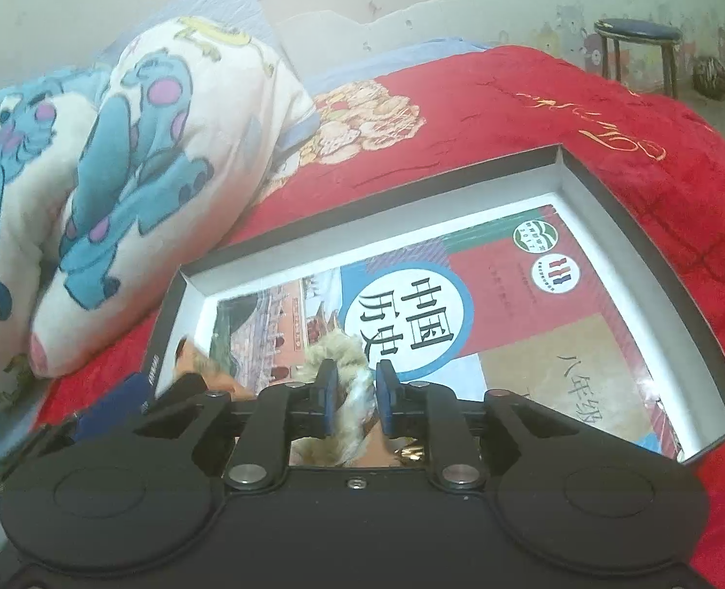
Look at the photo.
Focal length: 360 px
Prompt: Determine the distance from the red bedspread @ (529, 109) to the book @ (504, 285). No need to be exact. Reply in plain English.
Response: Just about 0.25m.

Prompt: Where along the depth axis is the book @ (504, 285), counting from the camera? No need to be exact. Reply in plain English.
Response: That's 0.20m.

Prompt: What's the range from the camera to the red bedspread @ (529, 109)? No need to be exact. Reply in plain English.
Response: That's 0.32m.

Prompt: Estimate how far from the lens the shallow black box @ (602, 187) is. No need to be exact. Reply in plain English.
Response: Depth: 0.18m.

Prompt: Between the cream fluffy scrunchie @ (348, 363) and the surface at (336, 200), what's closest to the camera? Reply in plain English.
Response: The nearer one is the cream fluffy scrunchie @ (348, 363).

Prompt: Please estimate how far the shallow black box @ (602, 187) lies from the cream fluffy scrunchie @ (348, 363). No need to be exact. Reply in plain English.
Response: It's about 0.18m.

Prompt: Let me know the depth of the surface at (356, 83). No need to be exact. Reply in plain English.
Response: Around 0.55m.

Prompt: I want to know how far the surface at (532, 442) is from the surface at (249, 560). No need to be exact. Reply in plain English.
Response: Somewhere around 0.06m.

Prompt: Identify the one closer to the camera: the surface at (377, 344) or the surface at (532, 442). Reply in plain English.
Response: The surface at (532, 442) is nearer.

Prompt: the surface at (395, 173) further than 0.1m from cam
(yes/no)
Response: yes

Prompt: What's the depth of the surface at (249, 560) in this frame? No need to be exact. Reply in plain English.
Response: 0.04m or so.

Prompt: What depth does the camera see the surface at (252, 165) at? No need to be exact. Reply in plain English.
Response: About 0.36m.

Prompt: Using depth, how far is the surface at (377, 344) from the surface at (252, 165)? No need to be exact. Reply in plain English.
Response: Just about 0.25m.

